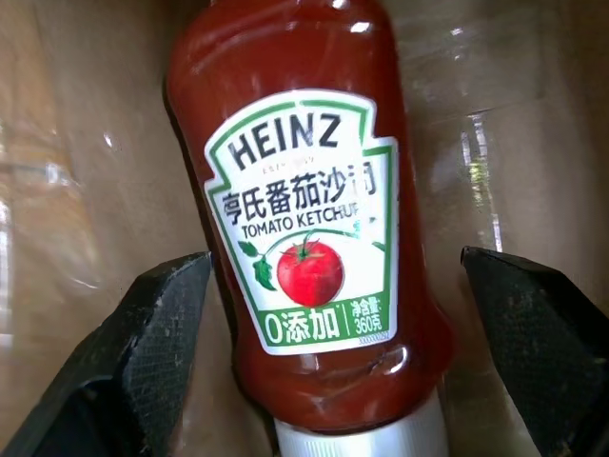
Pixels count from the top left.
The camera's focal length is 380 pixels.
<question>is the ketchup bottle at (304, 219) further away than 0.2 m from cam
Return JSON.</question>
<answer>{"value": false}</answer>
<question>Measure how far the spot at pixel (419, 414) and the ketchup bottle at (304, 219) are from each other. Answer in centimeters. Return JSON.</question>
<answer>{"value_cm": 5.9}</answer>
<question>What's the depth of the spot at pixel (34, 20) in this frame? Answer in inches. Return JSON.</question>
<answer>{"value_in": 3.5}</answer>
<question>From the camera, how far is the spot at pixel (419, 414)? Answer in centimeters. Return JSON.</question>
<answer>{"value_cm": 9.7}</answer>
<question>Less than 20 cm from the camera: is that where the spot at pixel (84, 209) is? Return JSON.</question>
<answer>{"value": true}</answer>
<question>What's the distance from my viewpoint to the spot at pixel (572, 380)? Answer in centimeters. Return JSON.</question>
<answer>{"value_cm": 6.4}</answer>
